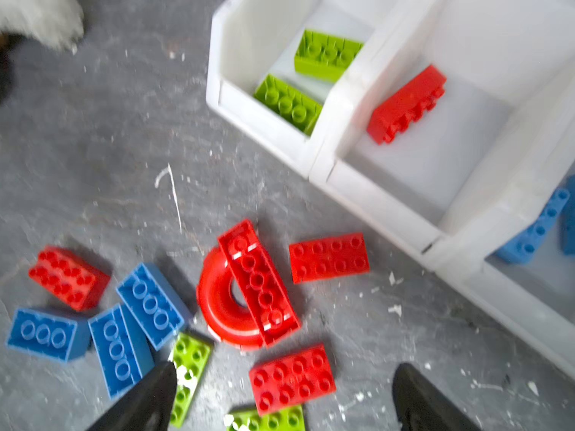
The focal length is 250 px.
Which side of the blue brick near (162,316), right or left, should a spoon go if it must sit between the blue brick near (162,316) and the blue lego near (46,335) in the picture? left
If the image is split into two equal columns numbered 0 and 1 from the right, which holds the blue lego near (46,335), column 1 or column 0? column 1
